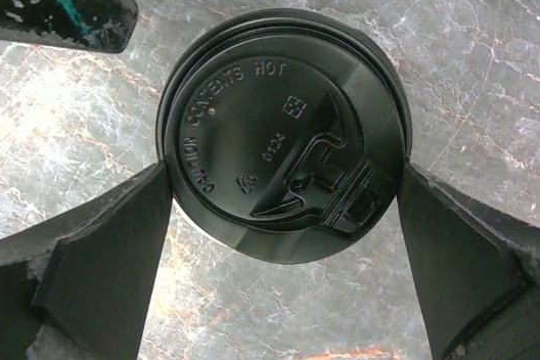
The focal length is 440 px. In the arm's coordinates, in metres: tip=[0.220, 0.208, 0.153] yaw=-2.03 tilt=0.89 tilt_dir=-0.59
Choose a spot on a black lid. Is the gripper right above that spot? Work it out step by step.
Black lid: at (282, 136)
Where the gripper would land: (283, 171)
Error right in the image ~ -0.002 m
Error up in the image ~ 0.013 m
Image right, in the arm's axes = (cos(yaw), sin(yaw)) = (cos(-2.03), sin(-2.03)) = (-0.443, -0.896)
Image up, in the arm's axes = (-sin(yaw), cos(yaw)) = (0.896, -0.443)
Move = error right * image right + error up * image up = -0.002 * (-0.443, -0.896) + 0.013 * (0.896, -0.443) = (0.013, -0.004) m
Target = tip + move = (0.220, 0.208) + (0.013, -0.004) = (0.233, 0.204) m
Distance to move = sqrt(0.013**2 + (-0.004)**2) = 0.014 m
Lined up (within 0.02 m)? 0.014 < 0.02, so yes
